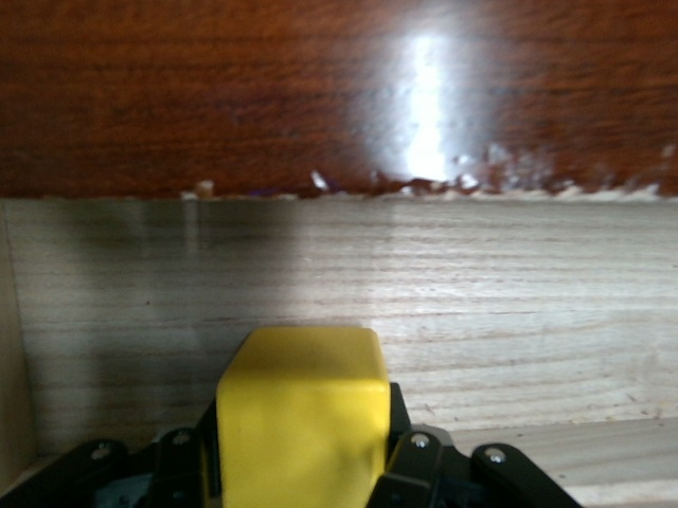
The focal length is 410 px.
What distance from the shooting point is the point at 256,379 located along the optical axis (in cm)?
11.8

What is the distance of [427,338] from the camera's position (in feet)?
0.580

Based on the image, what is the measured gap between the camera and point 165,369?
0.168m

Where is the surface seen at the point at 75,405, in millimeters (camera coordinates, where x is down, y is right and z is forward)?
(62, -109, 167)

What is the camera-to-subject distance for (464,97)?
78mm

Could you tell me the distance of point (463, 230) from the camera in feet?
0.561

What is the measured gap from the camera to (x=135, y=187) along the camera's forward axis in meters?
0.074

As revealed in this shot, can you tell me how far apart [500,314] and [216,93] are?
5.90 inches

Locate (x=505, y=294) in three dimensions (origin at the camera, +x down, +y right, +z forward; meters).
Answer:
(0.017, 0.071, 0.177)

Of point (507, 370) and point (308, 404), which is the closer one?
point (308, 404)

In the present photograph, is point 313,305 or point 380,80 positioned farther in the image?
point 313,305

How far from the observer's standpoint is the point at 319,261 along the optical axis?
0.167 metres

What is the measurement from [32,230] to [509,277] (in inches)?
7.57

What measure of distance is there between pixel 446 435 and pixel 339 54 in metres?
0.122

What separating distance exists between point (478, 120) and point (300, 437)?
96mm

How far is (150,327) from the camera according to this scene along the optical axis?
0.541 feet

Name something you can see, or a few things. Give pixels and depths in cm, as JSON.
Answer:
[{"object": "drawer", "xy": [507, 296], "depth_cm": 17.7}, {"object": "yellow block", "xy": [304, 416], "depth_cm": 11.7}]

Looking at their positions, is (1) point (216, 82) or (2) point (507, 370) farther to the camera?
(2) point (507, 370)
